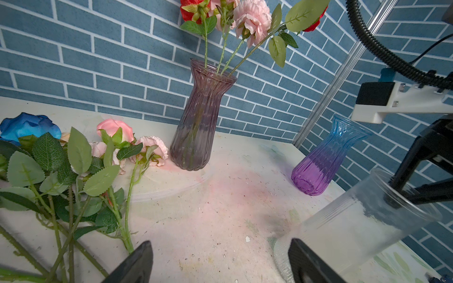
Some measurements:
Input: As pictured, are the gripper fingers to the left or the right of the vase located at 191,147?
Output: Right.
Input: To get the vase located at 191,147 to the pink bloom located at 252,17, which way does it have to go in the frame: down or up?
Output: Up.
Input: If we want the gripper farther from the pink bloom located at 252,17, do we nudge it right or left?
Output: Left.
Input: Would the fingertips move past the pink bloom located at 252,17 with the gripper advancing 100 millimeters? Return a boolean.
Output: False
